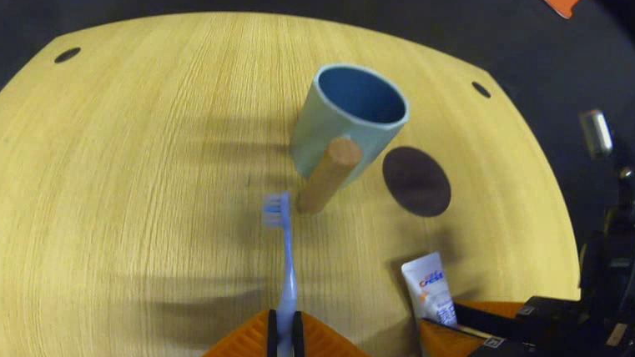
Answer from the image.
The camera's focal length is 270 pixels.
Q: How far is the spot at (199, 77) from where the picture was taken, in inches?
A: ~12.0 inches
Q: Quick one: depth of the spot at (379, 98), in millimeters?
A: ~226 millimeters
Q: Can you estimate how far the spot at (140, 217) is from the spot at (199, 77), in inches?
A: ~8.9 inches
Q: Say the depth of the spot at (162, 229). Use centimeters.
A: ~18.9 centimeters
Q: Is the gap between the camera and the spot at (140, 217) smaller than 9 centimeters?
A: No
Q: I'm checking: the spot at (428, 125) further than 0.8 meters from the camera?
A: No
